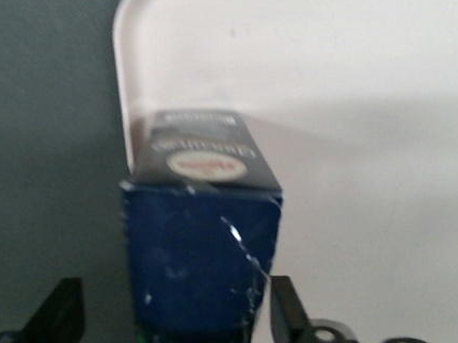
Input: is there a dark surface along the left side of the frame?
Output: yes, there is
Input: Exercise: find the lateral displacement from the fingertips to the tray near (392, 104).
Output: right by 106mm
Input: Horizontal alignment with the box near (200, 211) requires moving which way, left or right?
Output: right
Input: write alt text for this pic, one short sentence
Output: A dark blue box with a pale oval label sits near the gripper fingers, against a white tray.
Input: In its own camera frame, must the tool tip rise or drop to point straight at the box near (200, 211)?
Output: up
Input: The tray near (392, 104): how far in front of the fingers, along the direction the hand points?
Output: 52mm
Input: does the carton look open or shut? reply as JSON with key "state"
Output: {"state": "shut"}
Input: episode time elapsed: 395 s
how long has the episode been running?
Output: 395 s
